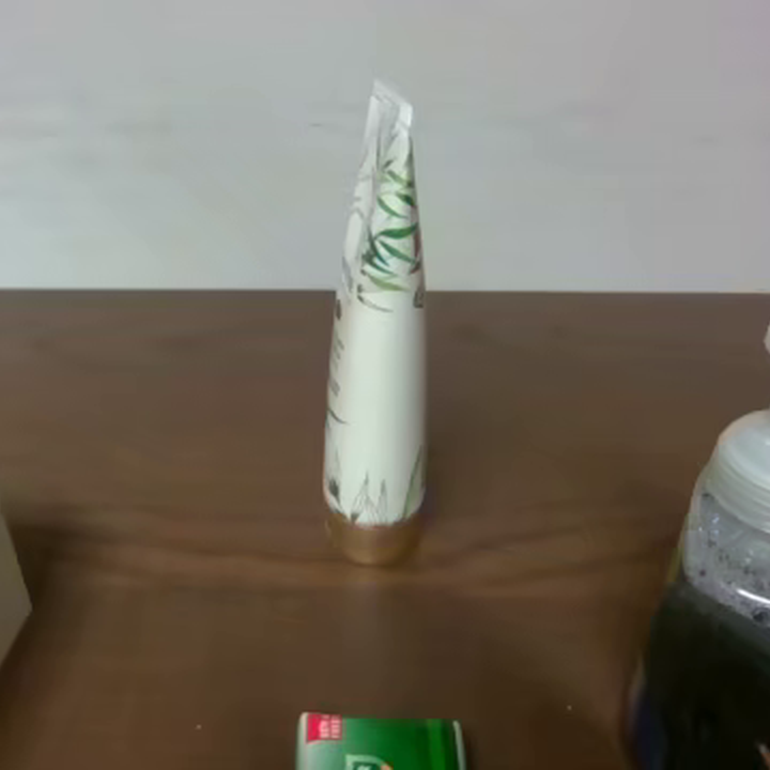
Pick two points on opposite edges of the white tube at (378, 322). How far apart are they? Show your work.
Physical size ≈ 3.6 cm
Opposite edges: (334, 322), (424, 322)
Size in the image = 424 − 334 = 90 px
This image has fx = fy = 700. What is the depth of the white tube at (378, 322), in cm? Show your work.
Depth = focal length × physical size / size in the image = 700 × 3.6 / 90 = 28.0 cm
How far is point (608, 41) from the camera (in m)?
0.492
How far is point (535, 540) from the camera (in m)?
0.342
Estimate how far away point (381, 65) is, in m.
0.514
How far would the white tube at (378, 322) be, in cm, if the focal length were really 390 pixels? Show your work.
Depth = focal length × physical size / size in the image = 390 × 3.6 / 90 = 15.6 cm
